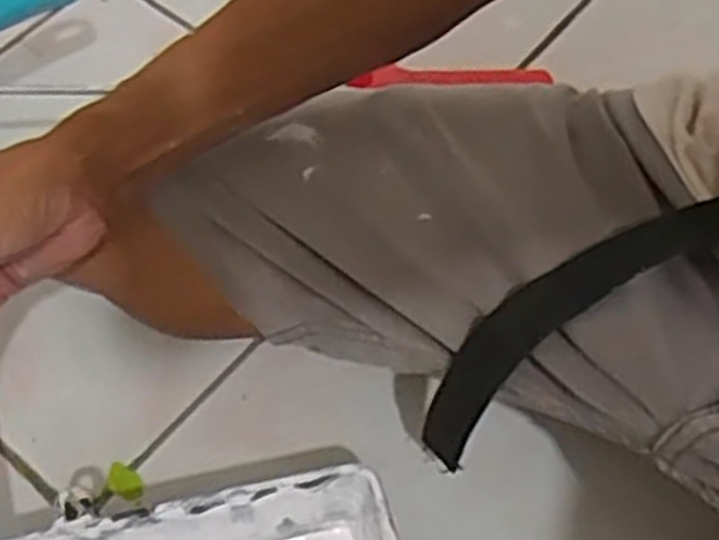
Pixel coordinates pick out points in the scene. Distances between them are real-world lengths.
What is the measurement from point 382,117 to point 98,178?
139 millimetres

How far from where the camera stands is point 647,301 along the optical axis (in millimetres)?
380

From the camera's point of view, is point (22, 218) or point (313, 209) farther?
point (313, 209)

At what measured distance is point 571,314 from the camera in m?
0.384

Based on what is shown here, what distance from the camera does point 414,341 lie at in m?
0.452

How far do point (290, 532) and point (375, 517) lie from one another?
53 mm

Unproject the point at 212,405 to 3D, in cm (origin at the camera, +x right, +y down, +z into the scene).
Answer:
(-8.7, 8.0, 56.3)

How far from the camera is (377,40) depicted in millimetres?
430

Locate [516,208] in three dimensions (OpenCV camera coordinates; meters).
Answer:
(0.068, -0.027, 0.422)

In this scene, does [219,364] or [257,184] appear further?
[219,364]

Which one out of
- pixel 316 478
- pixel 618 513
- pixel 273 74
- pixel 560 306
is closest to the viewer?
pixel 560 306

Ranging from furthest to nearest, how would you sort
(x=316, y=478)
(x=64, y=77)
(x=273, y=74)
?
(x=64, y=77)
(x=316, y=478)
(x=273, y=74)

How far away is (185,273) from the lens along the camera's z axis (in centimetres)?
51.4

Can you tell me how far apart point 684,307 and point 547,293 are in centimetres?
5.0

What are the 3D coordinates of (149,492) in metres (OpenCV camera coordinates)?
(-0.118, 0.124, 0.536)

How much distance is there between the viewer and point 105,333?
1.925 ft

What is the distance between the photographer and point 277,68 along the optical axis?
425 millimetres

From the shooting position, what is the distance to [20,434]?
550 millimetres

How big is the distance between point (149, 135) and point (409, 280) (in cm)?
13.3

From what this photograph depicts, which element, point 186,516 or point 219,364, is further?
point 219,364

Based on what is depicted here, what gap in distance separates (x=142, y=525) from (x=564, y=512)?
23.1cm

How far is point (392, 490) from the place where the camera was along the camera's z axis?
0.549 metres

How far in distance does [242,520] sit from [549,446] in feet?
0.601
